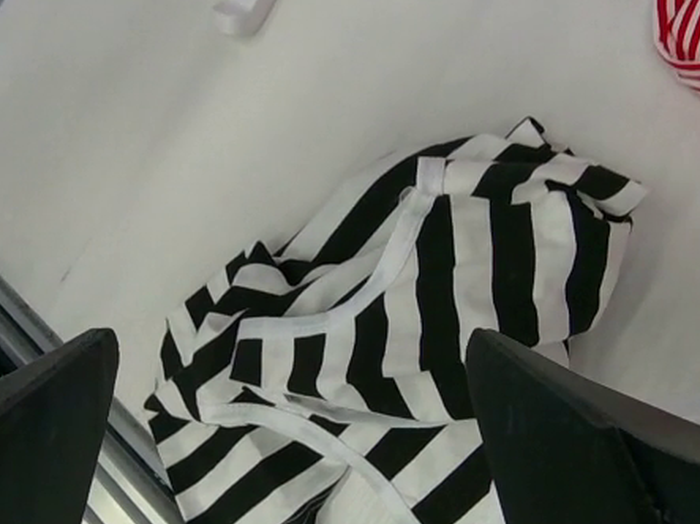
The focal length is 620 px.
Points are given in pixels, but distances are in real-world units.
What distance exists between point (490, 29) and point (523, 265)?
0.610 feet

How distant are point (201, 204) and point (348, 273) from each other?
160mm

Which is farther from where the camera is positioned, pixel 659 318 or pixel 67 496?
pixel 659 318

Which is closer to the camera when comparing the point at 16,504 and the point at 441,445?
the point at 16,504

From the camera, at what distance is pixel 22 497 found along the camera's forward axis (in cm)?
9.6

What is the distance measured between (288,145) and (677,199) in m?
0.248

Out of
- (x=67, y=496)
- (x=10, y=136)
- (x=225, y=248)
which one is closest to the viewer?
(x=67, y=496)

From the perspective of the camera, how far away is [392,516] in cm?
36.6

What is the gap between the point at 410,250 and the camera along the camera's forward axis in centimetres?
32.8

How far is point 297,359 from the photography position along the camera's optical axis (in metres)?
0.342

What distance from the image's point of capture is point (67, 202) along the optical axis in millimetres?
521

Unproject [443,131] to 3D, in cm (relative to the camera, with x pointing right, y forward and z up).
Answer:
(6.0, 40.8, 8.5)

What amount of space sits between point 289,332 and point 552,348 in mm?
138

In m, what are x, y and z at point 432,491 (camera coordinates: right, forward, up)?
(0.045, 0.345, -0.127)

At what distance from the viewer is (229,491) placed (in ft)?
1.300

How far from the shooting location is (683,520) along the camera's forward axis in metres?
0.071

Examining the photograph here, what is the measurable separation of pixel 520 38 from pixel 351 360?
23.6 cm

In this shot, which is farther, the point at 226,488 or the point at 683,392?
the point at 226,488

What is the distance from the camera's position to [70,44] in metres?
0.562

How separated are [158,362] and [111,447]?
0.085 metres

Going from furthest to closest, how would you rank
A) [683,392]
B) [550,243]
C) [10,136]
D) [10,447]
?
[10,136] → [683,392] → [550,243] → [10,447]

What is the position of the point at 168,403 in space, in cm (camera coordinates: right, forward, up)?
(-12.5, 41.5, -9.7)

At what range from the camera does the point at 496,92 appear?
0.401 metres
